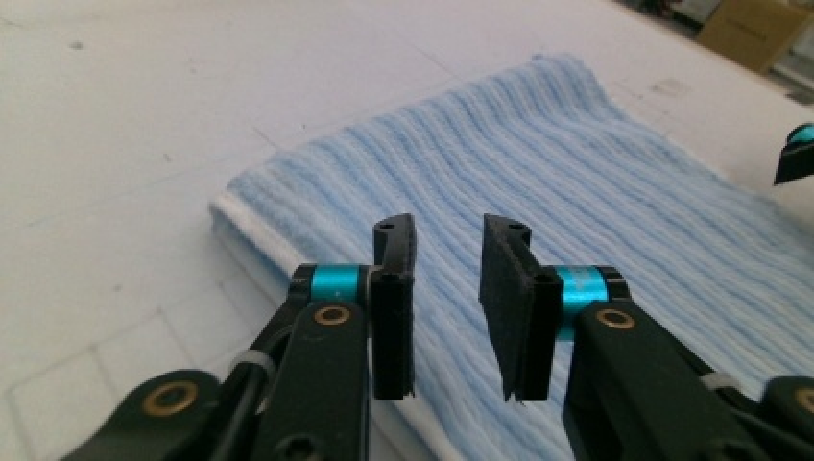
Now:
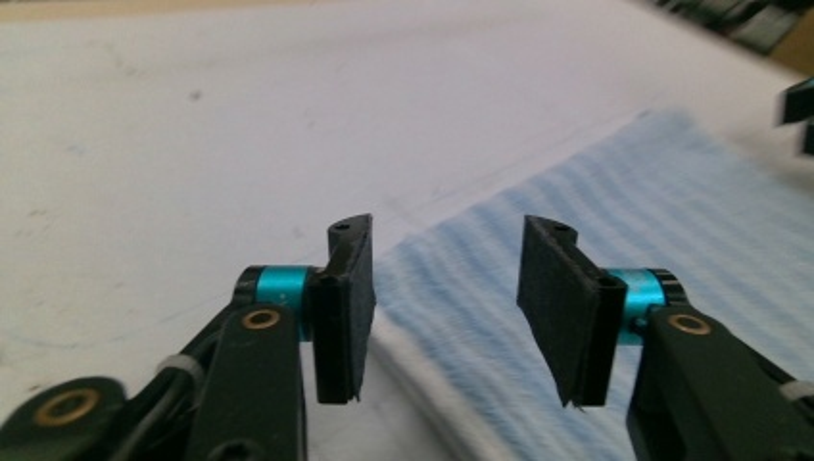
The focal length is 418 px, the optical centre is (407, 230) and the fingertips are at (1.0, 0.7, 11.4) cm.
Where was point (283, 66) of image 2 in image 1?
[170, 21]
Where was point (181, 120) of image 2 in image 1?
[59, 67]
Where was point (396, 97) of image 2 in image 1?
[281, 47]
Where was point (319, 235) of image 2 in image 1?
[186, 159]
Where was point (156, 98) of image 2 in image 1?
[33, 48]
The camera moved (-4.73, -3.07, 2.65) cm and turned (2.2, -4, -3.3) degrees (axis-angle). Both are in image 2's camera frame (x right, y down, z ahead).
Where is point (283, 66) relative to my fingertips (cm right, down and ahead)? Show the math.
Match in image 1: (170, 21)
Lens distortion: small
Without the rotation = (170, 21) rotated by (-2.2, 4, 3.3) degrees = (222, 36)
Parallax in x = 222 − 283 = -61 px
Pixels from centre = 222 − 407 = -185 px
Depth = (focal length × move right − pixels from centre × move ahead) ÷ parallax = (418 × (-4.73) − (-185) × 2.65) ÷ (-61) = (-1977.14 − (-490.25)) ÷ (-61) = -1486.89 ÷ (-61) = 24.4 cm
Right of the camera = (x − centre x) × depth ÷ focal length = (283 − 407) × 24.4 ÷ 418 = -7.2 cm
Down from the camera = (y − centre y) × depth ÷ focal length = (66 − 230) × 24.4 ÷ 418 = -9.6 cm
From the fingertips = (right, down, depth) − fingertips = (-7.2, -9.6, 24.4) − (1.0, 0.7, 11.4) = (-8.2, -10.3, 13.0) cm
Between the fingers? no
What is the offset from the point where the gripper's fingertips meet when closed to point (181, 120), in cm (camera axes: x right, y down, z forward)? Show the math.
Match in image 1: (59, 67)
Lens distortion: small
Without the rotation = (59, 67) rotated by (-2.2, 4, 3.3) degrees = (119, 76)
Parallax in x = 119 − 181 = -62 px
Pixels from centre = 119 − 407 = -288 px
Depth = (focal length × move right − pixels from centre × move ahead) ÷ parallax = (418 × (-4.73) − (-288) × 2.65) ÷ (-62) = (-1977.14 − (-763.2)) ÷ (-62) = -1213.94 ÷ (-62) = 19.6 cm
Right of the camera = (x − centre x) × depth ÷ focal length = (181 − 407) × 19.6 ÷ 418 = -10.6 cm
Down from the camera = (y − centre y) × depth ÷ focal length = (120 − 230) × 19.6 ÷ 418 = -5.2 cm
From the fingertips = (right, down, depth) − fingertips = (-10.6, -5.2, 19.6) − (1.0, 0.7, 11.4) = (-11.6, -5.9, 8.2) cm
Between the fingers? no
